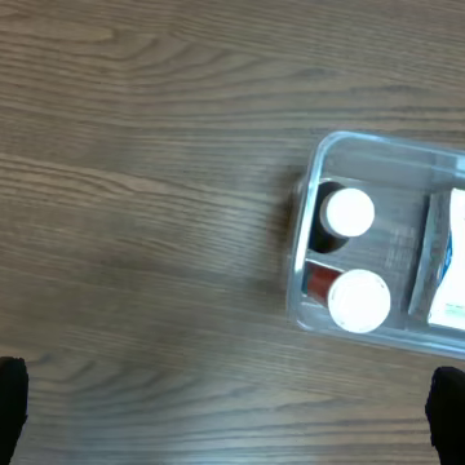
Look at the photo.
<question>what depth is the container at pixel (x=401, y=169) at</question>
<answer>37.1 cm.</answer>
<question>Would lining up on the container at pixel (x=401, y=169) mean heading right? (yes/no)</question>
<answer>Yes.</answer>
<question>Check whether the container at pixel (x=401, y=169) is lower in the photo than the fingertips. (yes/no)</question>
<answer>No.</answer>
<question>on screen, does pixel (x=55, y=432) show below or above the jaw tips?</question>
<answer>Below.</answer>
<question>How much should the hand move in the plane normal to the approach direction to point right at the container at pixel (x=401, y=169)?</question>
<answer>15.5 cm to the right, 4.0 cm down.</answer>
